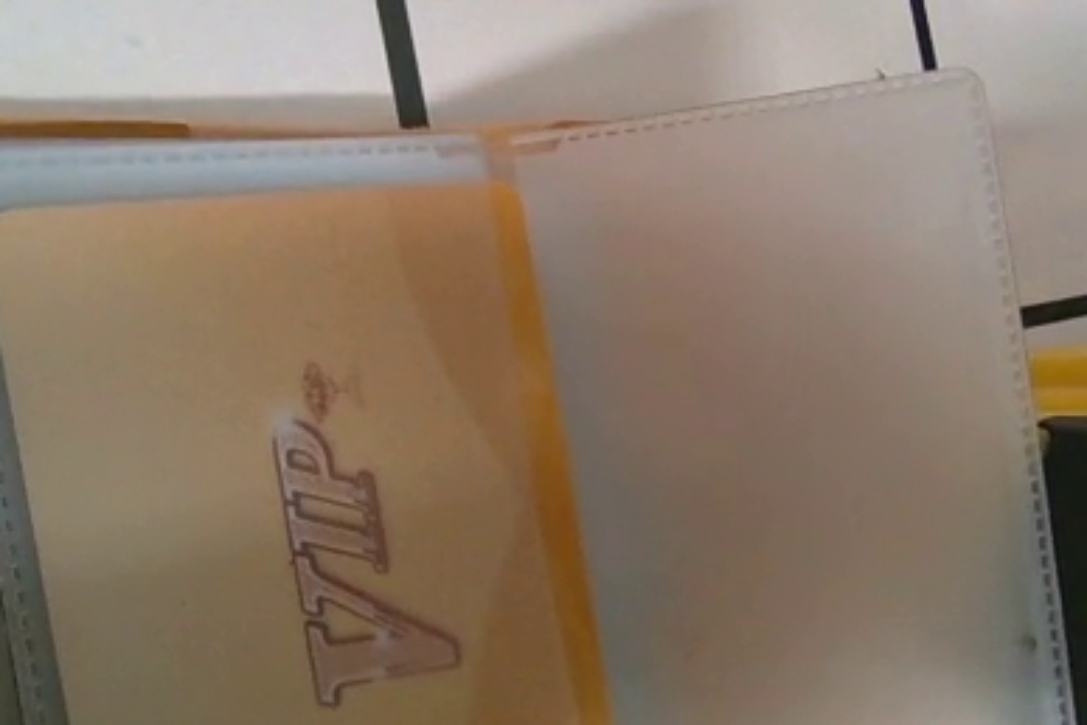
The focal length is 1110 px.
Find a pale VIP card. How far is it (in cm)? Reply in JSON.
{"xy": [268, 386], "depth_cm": 10.5}
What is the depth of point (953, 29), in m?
0.20
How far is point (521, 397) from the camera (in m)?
0.12
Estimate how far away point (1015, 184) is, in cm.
20.0
